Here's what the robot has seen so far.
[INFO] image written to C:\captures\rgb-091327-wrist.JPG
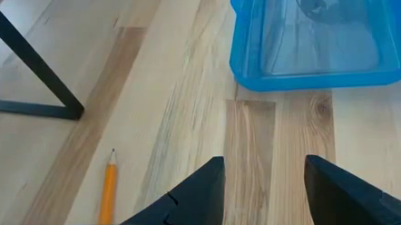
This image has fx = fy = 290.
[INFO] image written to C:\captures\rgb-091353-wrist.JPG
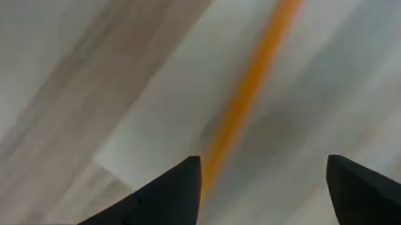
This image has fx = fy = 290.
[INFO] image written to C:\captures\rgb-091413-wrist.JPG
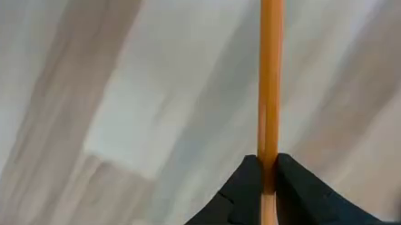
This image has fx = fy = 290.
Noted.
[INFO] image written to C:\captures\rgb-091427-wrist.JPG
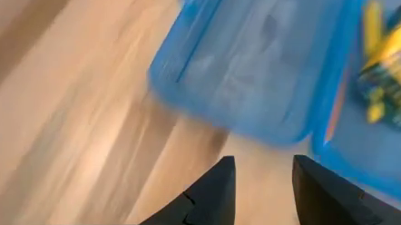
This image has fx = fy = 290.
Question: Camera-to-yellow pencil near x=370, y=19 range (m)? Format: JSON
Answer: {"result_m": 0.288}

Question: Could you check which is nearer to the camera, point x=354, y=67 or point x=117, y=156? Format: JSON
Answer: {"result": "point x=117, y=156"}

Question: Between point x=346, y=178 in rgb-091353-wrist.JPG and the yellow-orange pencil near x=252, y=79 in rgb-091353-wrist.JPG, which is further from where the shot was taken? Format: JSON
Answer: {"result": "yellow-orange pencil near x=252, y=79 in rgb-091353-wrist.JPG"}

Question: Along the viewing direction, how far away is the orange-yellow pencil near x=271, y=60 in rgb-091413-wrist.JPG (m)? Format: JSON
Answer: {"result_m": 0.091}

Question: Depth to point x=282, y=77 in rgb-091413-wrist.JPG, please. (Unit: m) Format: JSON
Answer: {"result_m": 0.144}

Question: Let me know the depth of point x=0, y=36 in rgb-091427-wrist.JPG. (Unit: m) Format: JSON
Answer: {"result_m": 0.260}

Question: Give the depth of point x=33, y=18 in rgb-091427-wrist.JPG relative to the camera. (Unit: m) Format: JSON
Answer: {"result_m": 0.267}

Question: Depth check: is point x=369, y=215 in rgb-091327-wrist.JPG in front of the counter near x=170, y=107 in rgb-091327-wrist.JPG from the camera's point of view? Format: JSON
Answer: {"result": true}

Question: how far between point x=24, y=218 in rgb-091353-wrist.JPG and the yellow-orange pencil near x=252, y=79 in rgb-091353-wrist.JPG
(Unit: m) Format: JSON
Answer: {"result_m": 0.123}

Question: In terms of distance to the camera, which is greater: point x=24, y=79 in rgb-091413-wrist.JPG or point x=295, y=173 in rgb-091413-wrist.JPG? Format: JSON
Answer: {"result": "point x=24, y=79 in rgb-091413-wrist.JPG"}

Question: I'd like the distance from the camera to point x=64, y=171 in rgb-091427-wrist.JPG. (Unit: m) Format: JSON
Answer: {"result_m": 0.232}

